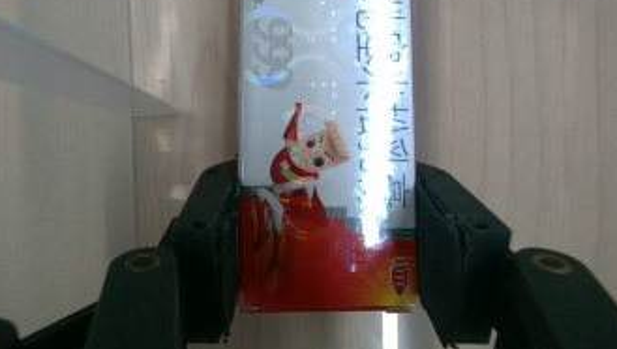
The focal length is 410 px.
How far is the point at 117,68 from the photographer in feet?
0.414

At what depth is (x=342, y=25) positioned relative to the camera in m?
0.092

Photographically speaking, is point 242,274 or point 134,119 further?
point 134,119

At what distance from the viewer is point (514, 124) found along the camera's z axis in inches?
5.23

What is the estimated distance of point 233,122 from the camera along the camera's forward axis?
128 millimetres

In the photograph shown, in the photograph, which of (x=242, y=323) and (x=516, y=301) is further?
(x=242, y=323)

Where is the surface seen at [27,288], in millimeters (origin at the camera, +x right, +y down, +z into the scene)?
(-92, 37, 128)

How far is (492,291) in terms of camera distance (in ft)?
0.247

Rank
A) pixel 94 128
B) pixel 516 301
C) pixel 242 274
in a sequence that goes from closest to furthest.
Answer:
1. pixel 516 301
2. pixel 242 274
3. pixel 94 128

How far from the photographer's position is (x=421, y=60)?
13.1 cm

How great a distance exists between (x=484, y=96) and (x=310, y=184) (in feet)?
0.244

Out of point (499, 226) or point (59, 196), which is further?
point (59, 196)

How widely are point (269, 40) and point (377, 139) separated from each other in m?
0.033

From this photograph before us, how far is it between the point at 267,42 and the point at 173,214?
0.067 metres

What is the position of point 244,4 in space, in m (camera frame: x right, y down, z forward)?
(-0.015, -0.039, 0.091)

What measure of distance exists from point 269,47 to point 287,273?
5.0 cm

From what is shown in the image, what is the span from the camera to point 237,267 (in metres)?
0.088

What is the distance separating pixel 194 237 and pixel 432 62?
0.316 feet

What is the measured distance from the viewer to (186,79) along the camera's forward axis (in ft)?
0.418

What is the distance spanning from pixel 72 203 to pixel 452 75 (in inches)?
5.07

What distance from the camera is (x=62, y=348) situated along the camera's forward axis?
0.062 meters

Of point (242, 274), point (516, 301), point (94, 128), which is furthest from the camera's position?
point (94, 128)

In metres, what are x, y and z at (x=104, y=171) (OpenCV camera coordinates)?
(-0.066, -0.001, 0.128)
